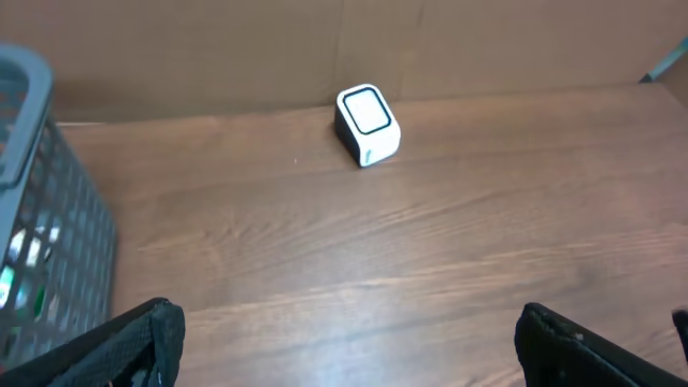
the basket at pixel (56, 218) left/right from fingers: Left by 28.2 centimetres
remaining gripper advance to the basket at pixel (56, 218): 22.1 centimetres
